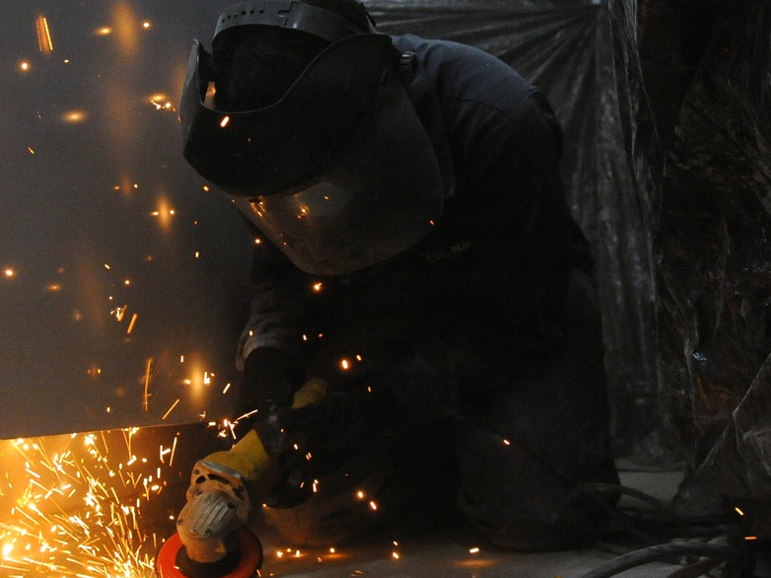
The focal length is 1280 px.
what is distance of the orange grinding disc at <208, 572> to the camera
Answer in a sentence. By my estimate, the orange grinding disc at <208, 572> is 4.8 ft from the camera.
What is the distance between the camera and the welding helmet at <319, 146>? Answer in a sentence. Relative to the camera, the welding helmet at <319, 146> sits at a depth of 4.6 ft.
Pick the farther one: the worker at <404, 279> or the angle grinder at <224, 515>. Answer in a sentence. Out of the worker at <404, 279> and the angle grinder at <224, 515>, the one further from the camera is the worker.
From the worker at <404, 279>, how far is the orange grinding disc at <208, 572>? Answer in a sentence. The direct distance between the worker at <404, 279> and the orange grinding disc at <208, 572> works out to 1.5 ft.
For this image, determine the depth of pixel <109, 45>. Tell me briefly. The depth of pixel <109, 45> is 5.2 ft.
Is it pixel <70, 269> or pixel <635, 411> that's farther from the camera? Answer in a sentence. Of pixel <70, 269> and pixel <635, 411>, the camera is farther from pixel <635, 411>.
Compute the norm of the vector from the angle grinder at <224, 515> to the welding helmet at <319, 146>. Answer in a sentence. The actual distance between the angle grinder at <224, 515> and the welding helmet at <319, 146> is close to 1.4 ft.
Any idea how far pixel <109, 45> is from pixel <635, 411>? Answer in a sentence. Taking depth into account, pixel <109, 45> and pixel <635, 411> are 3.6 ft apart.
